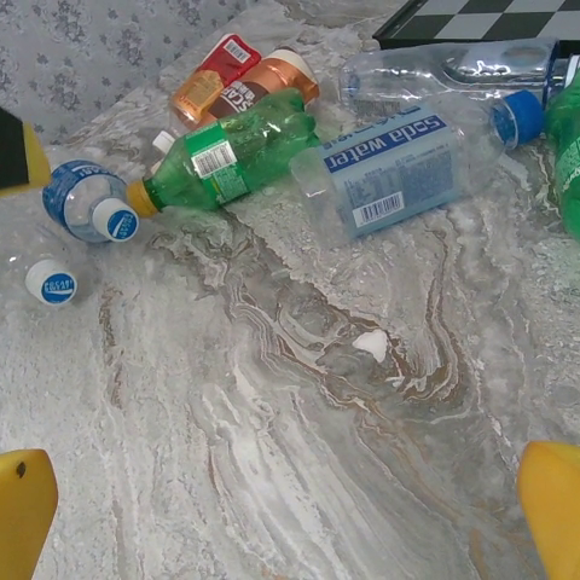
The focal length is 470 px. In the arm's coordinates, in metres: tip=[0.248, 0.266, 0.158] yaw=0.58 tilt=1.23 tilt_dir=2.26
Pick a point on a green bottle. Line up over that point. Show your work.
Green bottle: at (232, 151)
Going straight down, the gripper lands: below the picture
Error right in the picture ≈ -0.061 m
Error up in the picture ≈ 0.284 m
Picture right, in the arm's axes = (cos(yaw), sin(yaw)) = (cos(0.58), sin(0.58)) = (0.836, 0.548)
Picture up, in the arm's axes = (-sin(yaw), cos(yaw)) = (-0.548, 0.836)
Move = error right * picture right + error up * picture up = -0.061 * (0.836, 0.548) + 0.284 * (-0.548, 0.836) = (-0.207, 0.204) m
Target = tip + move = (0.248, 0.266) + (-0.207, 0.204) = (0.041, 0.470) m
Length of the move = sqrt((-0.207)^2 + 0.204^2) = 0.291 m
Lined up before moving (within 0.02 m)? 0.291 >= 0.02, so no
